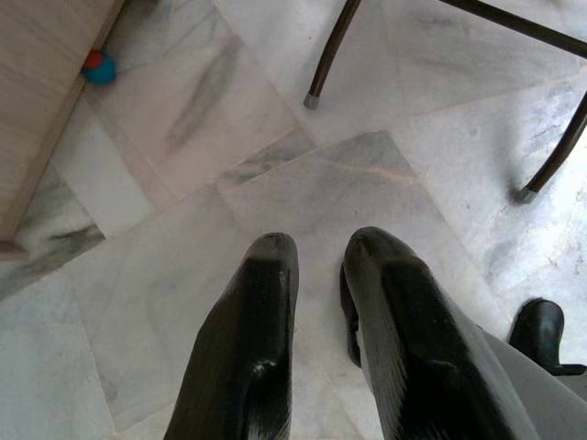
The marble floor seen at (230, 183) from the spot at pixel (294, 156), distance? I need it in centimeters. Roughly is fine. 13
The spot at pixel (62, 141) from the spot at pixel (100, 131), distance? I need it in centimeters. Roughly is fine. 8
The spot at pixel (547, 255) from the spot at pixel (310, 342), distance? I need it in centimeters. Roughly is fine. 44
The spot at pixel (358, 303) from the spot at pixel (474, 260), distance? I need it in centimeters. Roughly is fine. 64
Is the spot at pixel (358, 303) nearer the camera than the spot at pixel (474, 260) is? Return a boolean. true
what is distance of the marble floor seen at (230, 183) to the camera
I need it in centimeters. Roughly is fine. 71
